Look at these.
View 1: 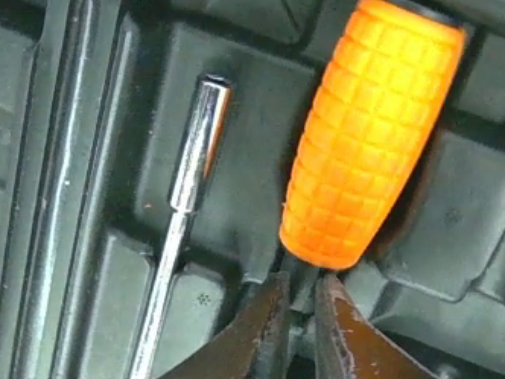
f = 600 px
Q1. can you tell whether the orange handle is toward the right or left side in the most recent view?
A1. Right.

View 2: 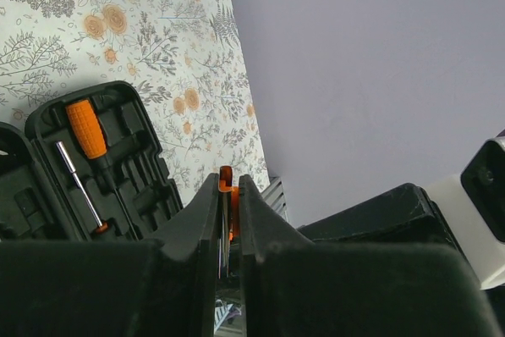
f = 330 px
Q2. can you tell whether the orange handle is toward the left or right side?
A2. Left.

